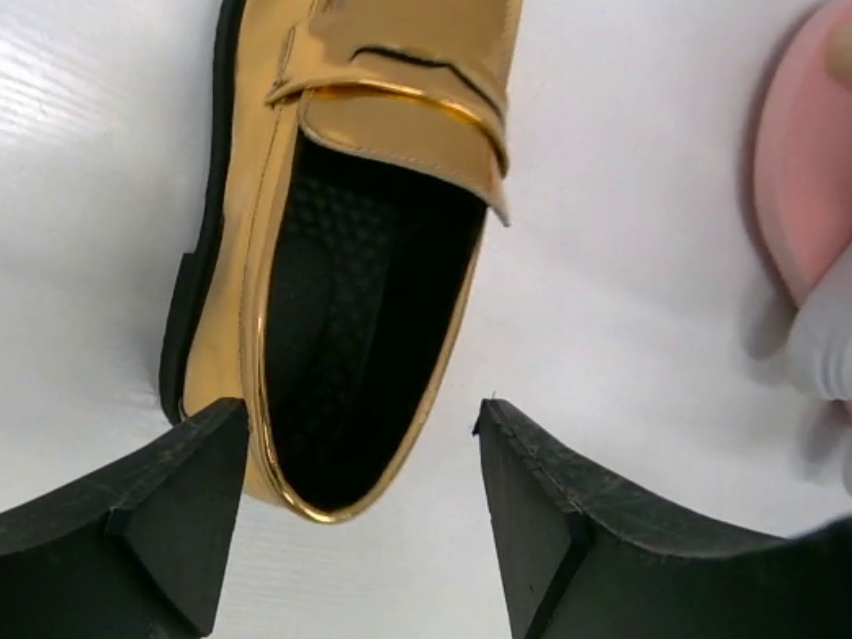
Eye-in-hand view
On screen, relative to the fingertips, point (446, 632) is lower.
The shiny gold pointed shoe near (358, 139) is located 0.087 m from the end effector's fingertips.
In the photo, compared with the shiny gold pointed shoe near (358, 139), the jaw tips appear lower.
